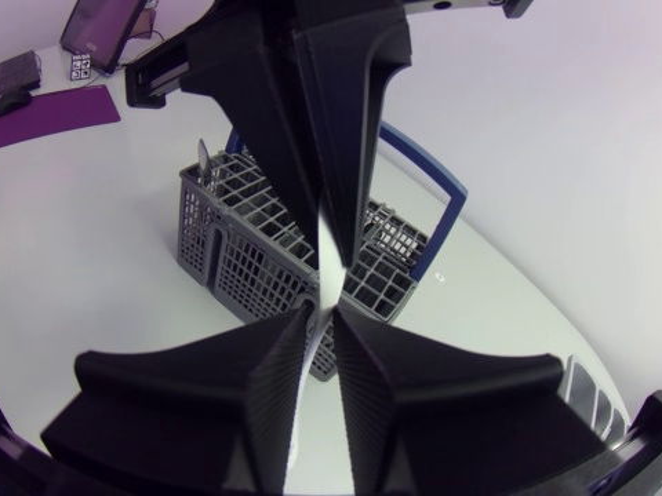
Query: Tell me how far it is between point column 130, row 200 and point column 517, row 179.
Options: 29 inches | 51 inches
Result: 29 inches
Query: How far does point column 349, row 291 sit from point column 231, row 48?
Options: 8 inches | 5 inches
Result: 8 inches
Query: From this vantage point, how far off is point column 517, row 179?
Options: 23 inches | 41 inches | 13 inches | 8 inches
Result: 23 inches
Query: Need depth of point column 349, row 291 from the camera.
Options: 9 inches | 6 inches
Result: 9 inches
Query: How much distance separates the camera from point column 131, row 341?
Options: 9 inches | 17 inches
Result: 9 inches
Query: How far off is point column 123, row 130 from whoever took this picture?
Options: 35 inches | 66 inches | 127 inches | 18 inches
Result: 18 inches
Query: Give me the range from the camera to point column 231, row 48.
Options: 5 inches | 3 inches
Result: 3 inches
